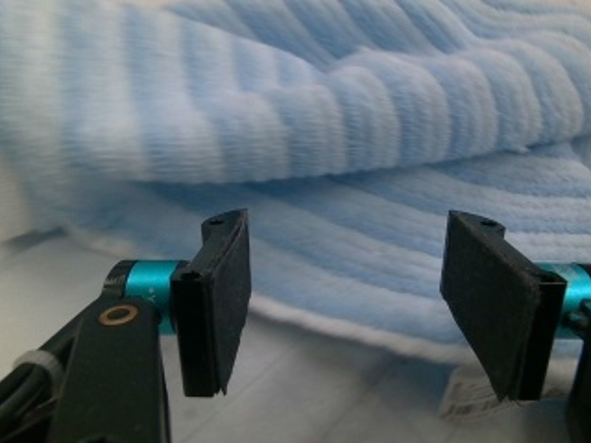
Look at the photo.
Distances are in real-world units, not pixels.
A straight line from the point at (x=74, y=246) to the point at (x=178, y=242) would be 3 cm long.
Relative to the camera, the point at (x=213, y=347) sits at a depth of 7 cm.
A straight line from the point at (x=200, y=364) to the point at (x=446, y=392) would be 7 cm long.
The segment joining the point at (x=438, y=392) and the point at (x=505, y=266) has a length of 5 cm.
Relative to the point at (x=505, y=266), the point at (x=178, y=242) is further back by 6 cm.
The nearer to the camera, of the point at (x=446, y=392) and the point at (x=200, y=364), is the point at (x=200, y=364).
